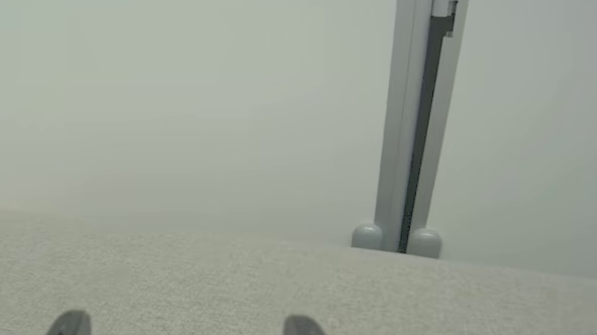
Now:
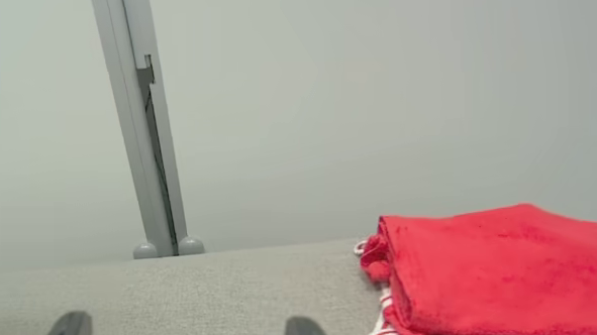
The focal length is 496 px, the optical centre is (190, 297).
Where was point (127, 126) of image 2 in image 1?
[397, 84]
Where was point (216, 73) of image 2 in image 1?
[539, 34]
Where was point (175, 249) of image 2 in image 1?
[403, 239]
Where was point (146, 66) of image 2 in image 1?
[447, 14]
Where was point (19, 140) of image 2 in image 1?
[265, 81]
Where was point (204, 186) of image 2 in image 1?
[469, 171]
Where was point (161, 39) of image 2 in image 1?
out of view
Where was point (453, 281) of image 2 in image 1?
out of view
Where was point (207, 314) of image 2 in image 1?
out of view
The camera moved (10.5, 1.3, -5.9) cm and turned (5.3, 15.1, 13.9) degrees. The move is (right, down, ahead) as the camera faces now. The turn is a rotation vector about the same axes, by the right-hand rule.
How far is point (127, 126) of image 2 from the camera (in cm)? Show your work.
Match in image 1: (397, 84)
Lens distortion: small
Corrected for the turn = (397, 84) rotated by (-5.3, -15.1, -13.9) degrees = (207, 122)
Disparity in x = 207 - 127 = 80 px
Pixels from centre = 207 - 190 = 17 px
Depth = (focal length · move right - pixels from centre · move ahead) / disparity = (496 · 10.5 - 17 · (-5.9)) / 80 = (5208 - (-100.3)) / 80 = 5308.3 / 80 = 66.4 cm
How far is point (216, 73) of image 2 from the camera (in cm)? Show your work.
Match in image 1: (539, 34)
Lens distortion: too large to triangulate
Depth by eye ≈ 61.8 cm
